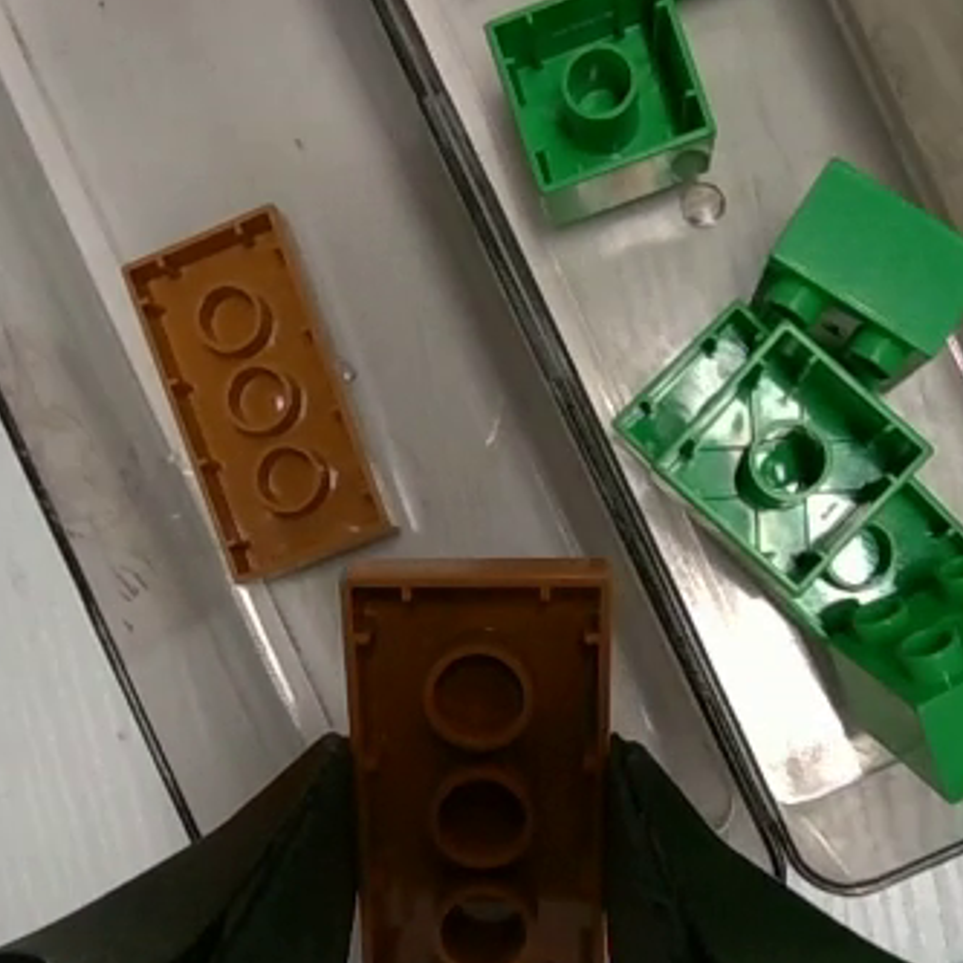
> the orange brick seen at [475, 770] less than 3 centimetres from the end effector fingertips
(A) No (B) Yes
(B)
